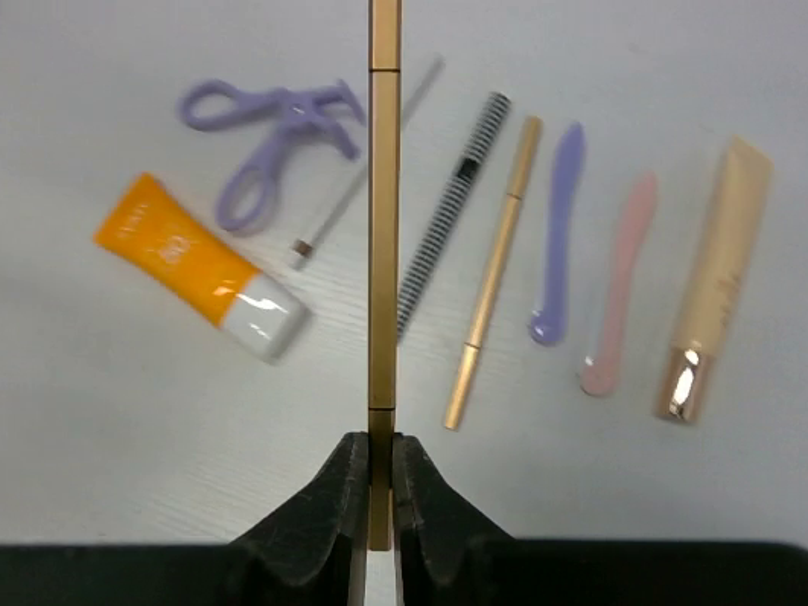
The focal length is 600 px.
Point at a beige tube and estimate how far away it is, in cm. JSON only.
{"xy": [731, 227], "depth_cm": 25.6}
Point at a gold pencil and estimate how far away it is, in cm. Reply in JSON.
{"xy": [531, 128], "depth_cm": 28.2}
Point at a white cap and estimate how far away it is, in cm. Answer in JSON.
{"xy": [265, 318], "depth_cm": 28.2}
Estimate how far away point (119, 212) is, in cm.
30.4
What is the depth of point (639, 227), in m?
0.272
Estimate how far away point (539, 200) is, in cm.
28.1
